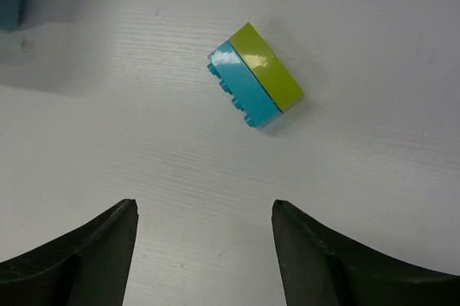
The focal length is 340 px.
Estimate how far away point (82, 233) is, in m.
0.10
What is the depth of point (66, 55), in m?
0.32
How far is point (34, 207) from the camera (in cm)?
33.6
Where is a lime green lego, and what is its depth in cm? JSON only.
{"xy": [270, 72], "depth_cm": 23.3}
